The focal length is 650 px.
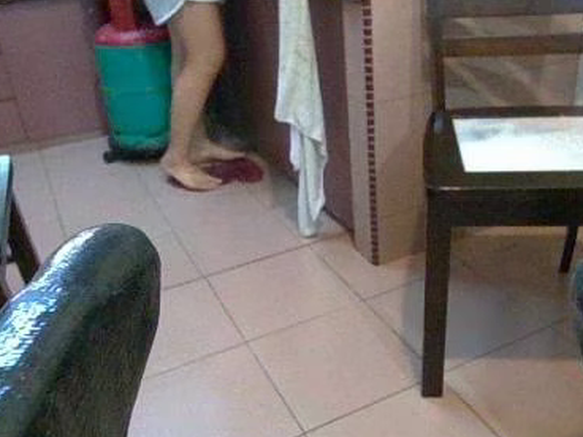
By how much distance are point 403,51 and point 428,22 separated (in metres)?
0.085

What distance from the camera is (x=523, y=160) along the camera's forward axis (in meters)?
1.004

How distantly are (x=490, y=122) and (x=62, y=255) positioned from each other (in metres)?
1.141

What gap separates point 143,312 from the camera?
9.6 centimetres

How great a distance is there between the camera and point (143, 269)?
9.5 cm

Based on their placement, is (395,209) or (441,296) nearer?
(441,296)

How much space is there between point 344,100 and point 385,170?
0.176 meters

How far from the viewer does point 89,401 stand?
0.074 m

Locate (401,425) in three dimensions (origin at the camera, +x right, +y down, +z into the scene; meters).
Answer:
(0.187, 0.350, 1.079)

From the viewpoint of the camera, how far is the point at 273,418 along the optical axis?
1118 mm

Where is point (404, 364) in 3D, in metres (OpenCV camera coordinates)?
(0.215, 0.276, 1.205)

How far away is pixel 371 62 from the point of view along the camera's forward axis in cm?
127.9

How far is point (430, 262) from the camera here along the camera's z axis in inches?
39.71

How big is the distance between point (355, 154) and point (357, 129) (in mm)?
62

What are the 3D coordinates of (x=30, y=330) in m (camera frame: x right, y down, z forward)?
(-0.028, 0.012, 0.070)

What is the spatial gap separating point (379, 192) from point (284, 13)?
43.8cm

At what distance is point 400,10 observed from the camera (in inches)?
49.33

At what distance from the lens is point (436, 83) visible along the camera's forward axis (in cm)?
122.9

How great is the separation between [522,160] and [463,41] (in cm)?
32.0
